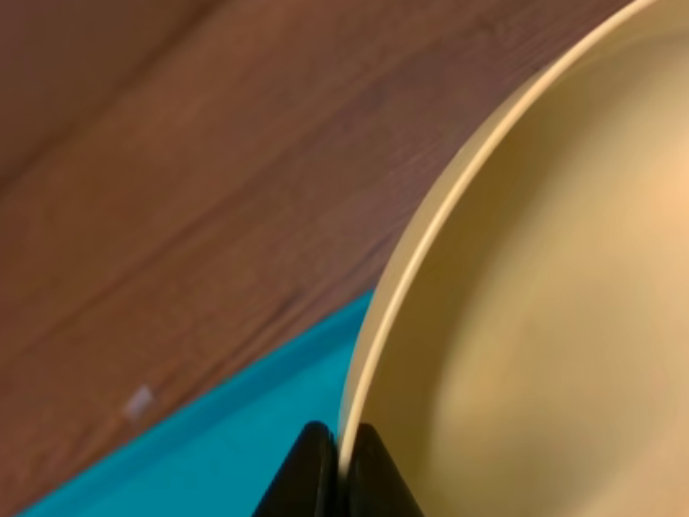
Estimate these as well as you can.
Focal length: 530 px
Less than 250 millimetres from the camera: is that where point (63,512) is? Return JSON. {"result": false}
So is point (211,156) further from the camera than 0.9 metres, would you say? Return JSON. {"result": false}
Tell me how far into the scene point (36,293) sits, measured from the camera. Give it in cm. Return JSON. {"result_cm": 44.2}
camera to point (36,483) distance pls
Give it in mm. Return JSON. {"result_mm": 391}
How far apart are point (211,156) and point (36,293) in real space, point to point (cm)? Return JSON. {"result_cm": 19.7}
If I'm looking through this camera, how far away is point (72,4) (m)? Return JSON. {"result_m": 0.380}
